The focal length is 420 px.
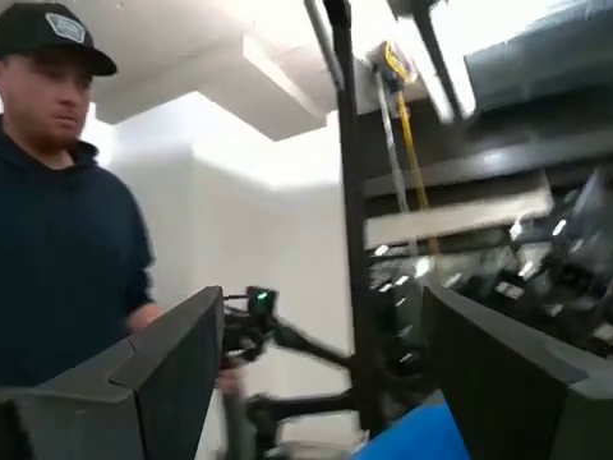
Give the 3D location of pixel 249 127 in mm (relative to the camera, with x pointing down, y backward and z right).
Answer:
(-980, -3935, -547)

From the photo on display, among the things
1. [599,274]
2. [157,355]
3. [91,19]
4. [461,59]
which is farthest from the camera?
[91,19]

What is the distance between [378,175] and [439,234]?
0.733 meters

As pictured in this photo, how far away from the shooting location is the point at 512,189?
3415mm

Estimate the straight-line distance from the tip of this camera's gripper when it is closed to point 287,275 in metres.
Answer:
3.529

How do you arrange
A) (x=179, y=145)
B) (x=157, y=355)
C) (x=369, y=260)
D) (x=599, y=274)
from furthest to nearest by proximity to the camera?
(x=179, y=145) > (x=369, y=260) > (x=599, y=274) > (x=157, y=355)

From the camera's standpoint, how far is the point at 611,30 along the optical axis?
2.576 meters

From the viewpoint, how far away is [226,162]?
3.574m

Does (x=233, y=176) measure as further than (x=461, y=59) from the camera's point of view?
Yes

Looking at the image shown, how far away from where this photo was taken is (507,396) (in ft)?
0.238

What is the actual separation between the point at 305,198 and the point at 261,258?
0.701 metres

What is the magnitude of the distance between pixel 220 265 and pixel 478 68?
7.824 ft

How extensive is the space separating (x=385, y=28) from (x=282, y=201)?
1.626 metres

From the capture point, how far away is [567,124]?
3207 millimetres

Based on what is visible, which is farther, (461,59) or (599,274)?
(461,59)

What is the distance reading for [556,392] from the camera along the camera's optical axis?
62mm

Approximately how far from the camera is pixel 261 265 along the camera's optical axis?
11.702 ft

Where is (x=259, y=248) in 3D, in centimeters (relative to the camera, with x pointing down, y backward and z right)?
(16.1, -359.9, -41.0)

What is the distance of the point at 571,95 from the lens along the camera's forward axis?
3.220 metres

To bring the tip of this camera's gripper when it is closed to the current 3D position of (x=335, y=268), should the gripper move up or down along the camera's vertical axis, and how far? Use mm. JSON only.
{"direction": "down", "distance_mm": 324}

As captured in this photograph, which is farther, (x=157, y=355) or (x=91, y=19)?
(x=91, y=19)

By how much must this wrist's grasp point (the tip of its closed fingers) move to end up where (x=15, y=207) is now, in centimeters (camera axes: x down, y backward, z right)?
(-5.3, -51.1, -45.9)

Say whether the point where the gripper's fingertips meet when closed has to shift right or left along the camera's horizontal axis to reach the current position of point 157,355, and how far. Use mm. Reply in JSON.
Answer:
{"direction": "left", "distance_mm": 30}

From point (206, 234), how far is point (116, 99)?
59.09 inches

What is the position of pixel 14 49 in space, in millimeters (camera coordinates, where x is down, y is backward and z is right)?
(-271, -596, -438)

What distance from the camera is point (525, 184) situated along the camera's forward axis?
3.382 metres

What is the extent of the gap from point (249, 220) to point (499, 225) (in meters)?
2.087
